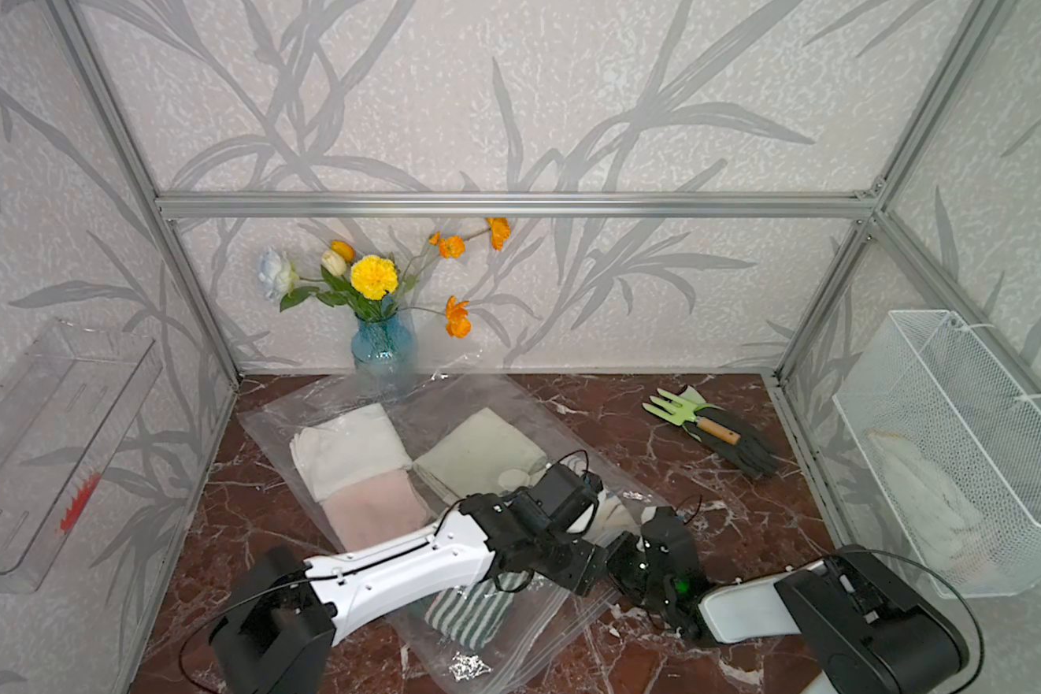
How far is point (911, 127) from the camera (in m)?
0.869
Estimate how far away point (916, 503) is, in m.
0.771
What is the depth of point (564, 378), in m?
1.222
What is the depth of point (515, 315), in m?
1.169
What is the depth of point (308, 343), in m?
1.216
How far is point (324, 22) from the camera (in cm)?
78.7
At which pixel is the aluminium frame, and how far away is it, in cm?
(876, 214), 95.6 cm
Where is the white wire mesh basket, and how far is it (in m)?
(1008, 508), 0.609 m
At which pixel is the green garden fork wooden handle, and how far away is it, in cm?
(707, 425), 111.7 cm
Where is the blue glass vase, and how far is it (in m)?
(379, 348), 1.128 m
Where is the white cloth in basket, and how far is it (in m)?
(954, 536), 0.739 m
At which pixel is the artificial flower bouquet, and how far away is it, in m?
(371, 285), 0.923 m
